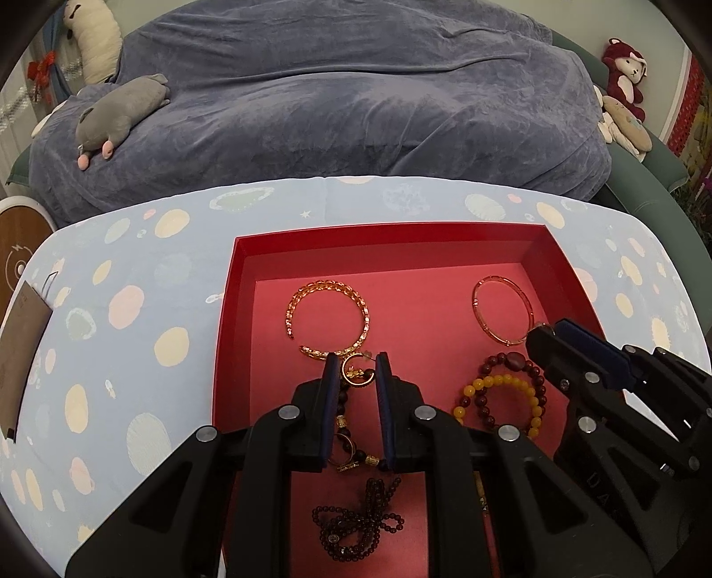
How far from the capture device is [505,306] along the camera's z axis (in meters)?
0.20

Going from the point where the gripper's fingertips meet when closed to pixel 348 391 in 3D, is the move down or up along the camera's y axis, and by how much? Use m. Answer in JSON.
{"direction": "down", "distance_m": 0.028}

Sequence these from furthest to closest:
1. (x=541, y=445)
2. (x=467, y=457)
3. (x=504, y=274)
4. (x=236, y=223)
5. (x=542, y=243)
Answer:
1. (x=236, y=223)
2. (x=504, y=274)
3. (x=542, y=243)
4. (x=541, y=445)
5. (x=467, y=457)

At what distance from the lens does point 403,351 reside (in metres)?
0.17

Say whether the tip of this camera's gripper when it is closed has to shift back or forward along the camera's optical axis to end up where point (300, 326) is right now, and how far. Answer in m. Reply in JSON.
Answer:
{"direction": "forward", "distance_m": 0.052}

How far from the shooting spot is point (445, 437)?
6.5 cm

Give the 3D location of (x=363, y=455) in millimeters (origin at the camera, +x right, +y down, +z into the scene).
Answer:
(4, 93, 133)

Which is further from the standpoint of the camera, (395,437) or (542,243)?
(542,243)

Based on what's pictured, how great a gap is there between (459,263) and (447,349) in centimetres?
7.6

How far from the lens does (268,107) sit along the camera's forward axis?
21.89 inches

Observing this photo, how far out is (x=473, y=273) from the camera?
21.2 centimetres

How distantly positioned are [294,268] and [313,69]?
0.93 meters

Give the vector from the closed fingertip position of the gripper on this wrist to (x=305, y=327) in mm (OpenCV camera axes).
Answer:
(-34, -8, 52)

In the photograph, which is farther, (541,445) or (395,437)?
(541,445)

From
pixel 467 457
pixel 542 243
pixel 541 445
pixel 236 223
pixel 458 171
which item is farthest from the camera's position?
pixel 458 171

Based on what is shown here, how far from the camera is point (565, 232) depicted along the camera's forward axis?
0.26 m

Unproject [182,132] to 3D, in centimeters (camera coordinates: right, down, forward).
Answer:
(-46.9, -42.3, 53.8)

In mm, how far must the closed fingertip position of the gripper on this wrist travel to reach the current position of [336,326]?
55

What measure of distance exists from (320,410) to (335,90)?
776 mm

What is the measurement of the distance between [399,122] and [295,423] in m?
0.70

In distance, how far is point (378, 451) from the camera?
0.452 ft

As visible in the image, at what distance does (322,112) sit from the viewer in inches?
22.19

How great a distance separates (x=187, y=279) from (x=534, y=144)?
0.91m

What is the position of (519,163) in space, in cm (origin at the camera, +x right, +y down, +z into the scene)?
(49.0, -37.5, 65.2)

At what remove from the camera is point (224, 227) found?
23.9cm

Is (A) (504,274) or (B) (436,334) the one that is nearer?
(B) (436,334)

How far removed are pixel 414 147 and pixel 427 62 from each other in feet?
1.62
